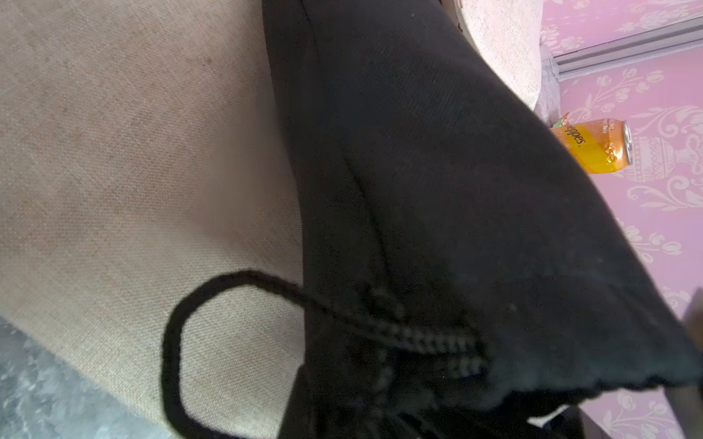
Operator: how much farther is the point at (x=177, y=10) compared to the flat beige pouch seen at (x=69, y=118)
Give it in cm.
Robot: 3.0
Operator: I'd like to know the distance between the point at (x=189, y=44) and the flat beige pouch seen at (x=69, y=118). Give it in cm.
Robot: 6.4
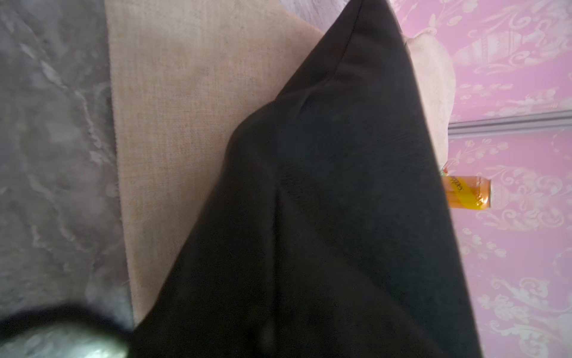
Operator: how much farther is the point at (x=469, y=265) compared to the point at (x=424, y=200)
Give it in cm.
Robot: 49.3
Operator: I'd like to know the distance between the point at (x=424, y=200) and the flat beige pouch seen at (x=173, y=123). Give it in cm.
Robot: 14.1
